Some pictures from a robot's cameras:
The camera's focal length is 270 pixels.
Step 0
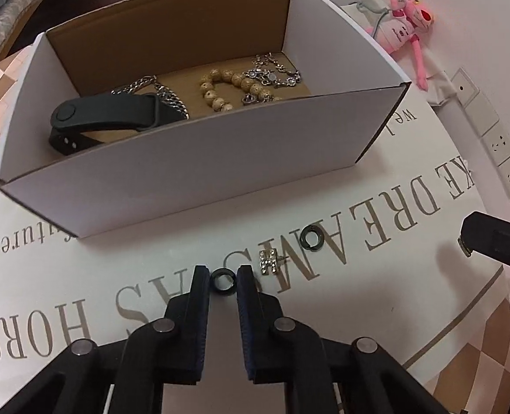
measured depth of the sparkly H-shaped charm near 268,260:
136 millimeters
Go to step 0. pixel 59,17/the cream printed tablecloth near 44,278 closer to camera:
The cream printed tablecloth near 44,278
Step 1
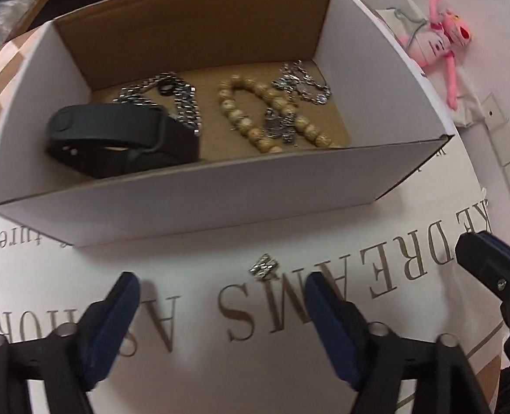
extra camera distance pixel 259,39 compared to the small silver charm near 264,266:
23 millimeters
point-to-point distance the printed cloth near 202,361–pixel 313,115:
156 millimeters
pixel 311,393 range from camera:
112 millimeters
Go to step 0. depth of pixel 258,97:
168 millimeters
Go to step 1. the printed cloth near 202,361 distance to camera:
114 millimeters
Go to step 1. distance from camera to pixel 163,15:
120 millimeters
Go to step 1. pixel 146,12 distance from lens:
115 millimeters
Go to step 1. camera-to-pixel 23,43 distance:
182 millimeters
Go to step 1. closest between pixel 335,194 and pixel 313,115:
Pixel 335,194
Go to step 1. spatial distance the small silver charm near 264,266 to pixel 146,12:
157 millimeters
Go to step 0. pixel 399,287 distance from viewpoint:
136 millimeters
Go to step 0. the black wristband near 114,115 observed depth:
102 millimeters
